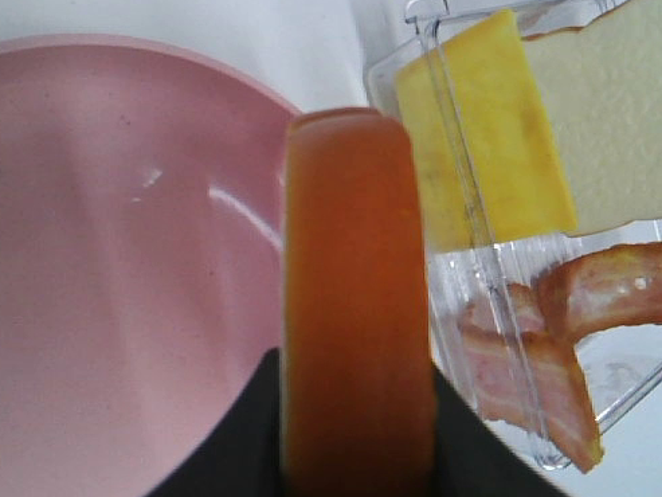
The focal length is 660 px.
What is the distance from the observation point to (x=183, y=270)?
0.234 metres

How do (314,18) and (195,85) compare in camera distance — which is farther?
(314,18)

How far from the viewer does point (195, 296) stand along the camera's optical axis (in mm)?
236

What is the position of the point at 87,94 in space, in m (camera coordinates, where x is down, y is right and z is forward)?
(-0.048, -0.076, 0.209)

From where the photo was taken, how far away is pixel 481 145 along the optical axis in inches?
9.81

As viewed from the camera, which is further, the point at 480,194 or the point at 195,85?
the point at 480,194

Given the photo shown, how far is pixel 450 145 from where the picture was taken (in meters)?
0.261

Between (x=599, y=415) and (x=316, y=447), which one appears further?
(x=599, y=415)

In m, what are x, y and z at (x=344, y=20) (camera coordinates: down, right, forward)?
(-0.100, 0.006, 0.288)

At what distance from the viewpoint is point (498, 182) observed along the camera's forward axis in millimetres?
248

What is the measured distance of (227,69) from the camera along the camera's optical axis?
8.57 inches

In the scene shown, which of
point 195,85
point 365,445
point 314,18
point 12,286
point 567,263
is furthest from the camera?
point 567,263

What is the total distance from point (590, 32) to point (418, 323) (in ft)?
0.916

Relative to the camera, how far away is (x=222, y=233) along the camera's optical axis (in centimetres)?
24.3

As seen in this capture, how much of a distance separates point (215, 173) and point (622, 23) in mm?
199

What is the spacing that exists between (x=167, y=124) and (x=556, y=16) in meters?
0.206

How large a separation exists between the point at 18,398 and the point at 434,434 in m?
0.155

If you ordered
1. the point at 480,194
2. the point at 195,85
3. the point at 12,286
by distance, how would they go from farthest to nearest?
the point at 480,194
the point at 195,85
the point at 12,286

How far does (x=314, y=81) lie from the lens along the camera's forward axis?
10.91 inches

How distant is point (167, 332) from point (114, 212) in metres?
0.044

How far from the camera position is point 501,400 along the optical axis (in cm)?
28.6

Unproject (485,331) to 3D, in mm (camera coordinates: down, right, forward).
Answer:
(35, 65, 281)

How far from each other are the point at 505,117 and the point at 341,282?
0.179 meters
